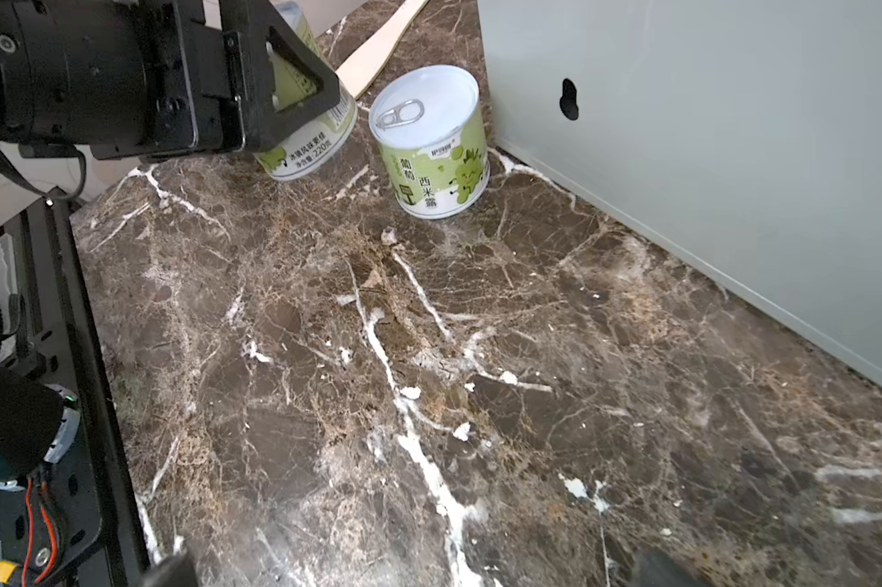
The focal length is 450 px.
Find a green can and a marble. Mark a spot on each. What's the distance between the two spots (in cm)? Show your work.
Green can: at (425, 119), depth ≈ 29.1 cm
Marble: at (416, 539), depth ≈ 23.1 cm
Difference in the image plane ≈ 22.7 cm
Depth difference = 29.1 - 23.1 = 6.0 cm
Straight-line distance = √(difference in the image plane² + depth difference²) = √(22.7² + 6.0²) = 23.5 cm
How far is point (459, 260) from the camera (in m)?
0.307
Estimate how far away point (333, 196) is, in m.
0.372
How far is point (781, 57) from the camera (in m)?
0.156
